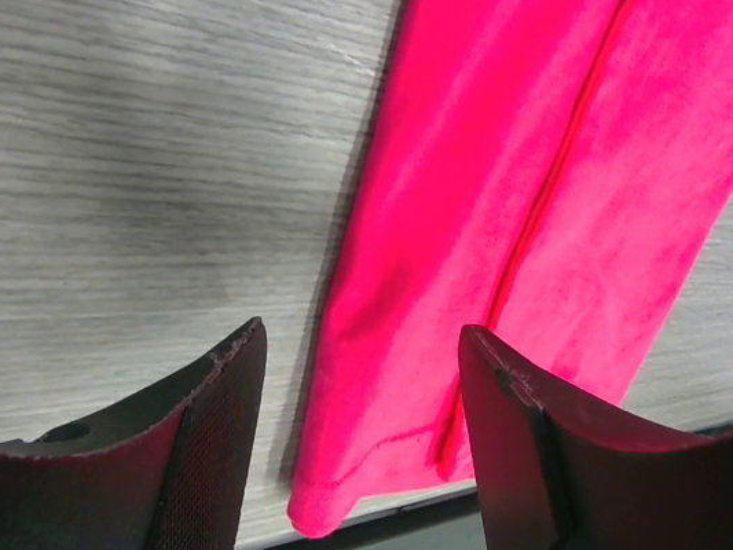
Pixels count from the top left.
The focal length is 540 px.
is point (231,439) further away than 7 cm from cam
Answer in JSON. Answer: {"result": true}
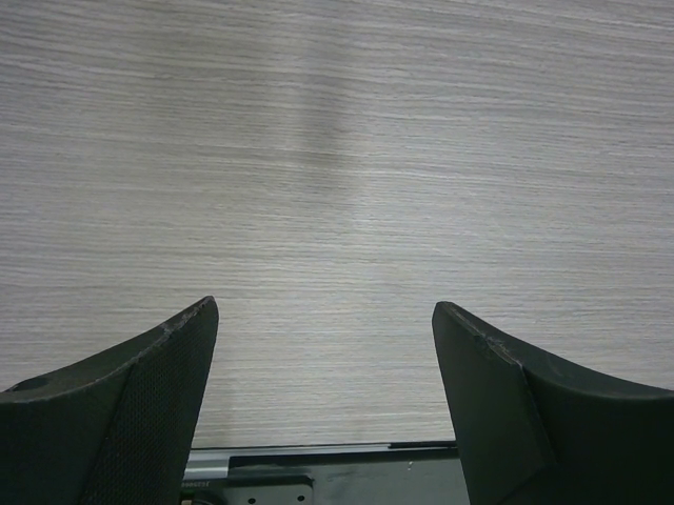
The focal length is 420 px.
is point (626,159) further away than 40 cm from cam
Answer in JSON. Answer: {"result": false}
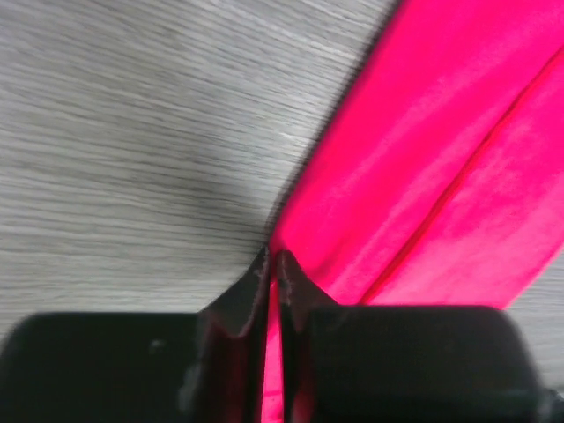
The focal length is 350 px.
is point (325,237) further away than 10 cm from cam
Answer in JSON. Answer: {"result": true}
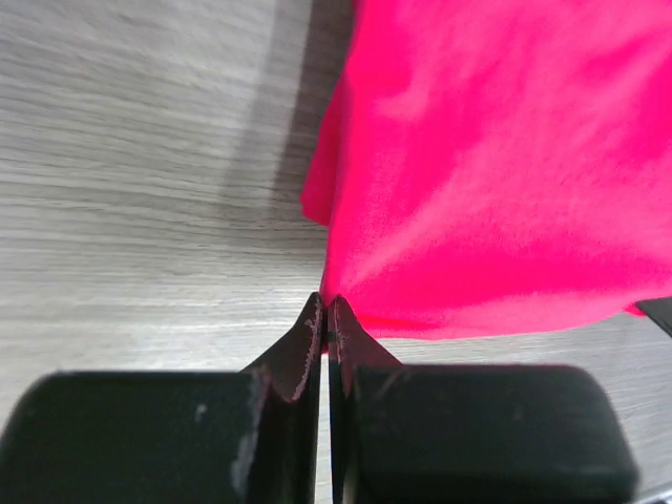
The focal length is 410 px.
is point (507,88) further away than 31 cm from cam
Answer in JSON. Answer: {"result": false}
